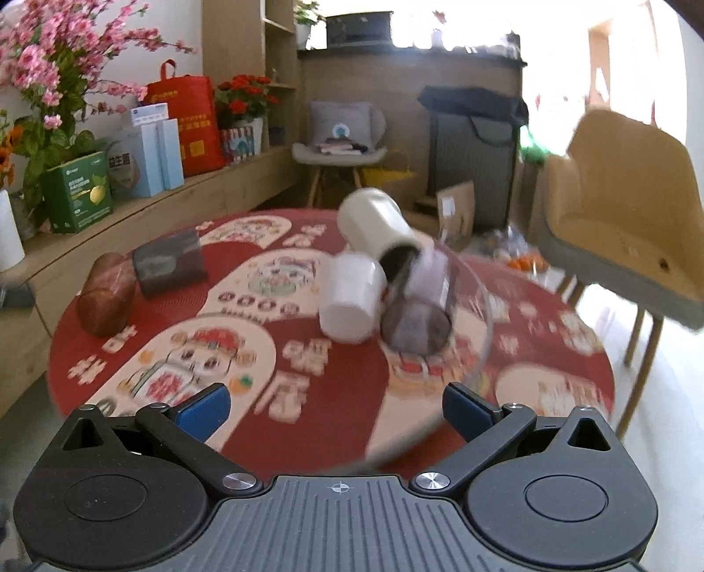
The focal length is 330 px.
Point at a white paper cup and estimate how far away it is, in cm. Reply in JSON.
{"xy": [353, 280], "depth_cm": 29.5}
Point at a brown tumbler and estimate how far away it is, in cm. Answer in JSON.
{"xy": [104, 306], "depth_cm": 28.2}
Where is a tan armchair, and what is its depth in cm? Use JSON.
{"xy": [619, 243], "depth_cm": 58.2}
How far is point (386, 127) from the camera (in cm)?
171.1
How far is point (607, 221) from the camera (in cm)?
71.8
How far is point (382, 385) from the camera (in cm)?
25.8
